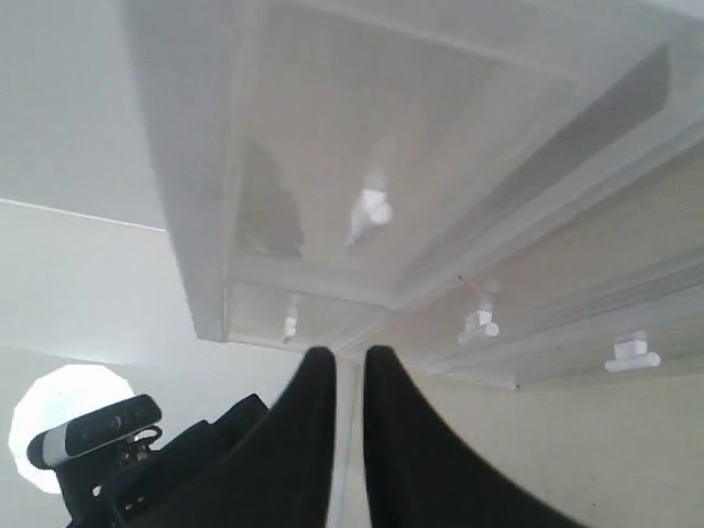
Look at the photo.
| point (592, 493) depth (from camera) | 30 centimeters |
| distance from point (593, 479) to point (617, 378) | 6 centimeters |
| closer one (point (199, 199), point (612, 421)) | Point (199, 199) |
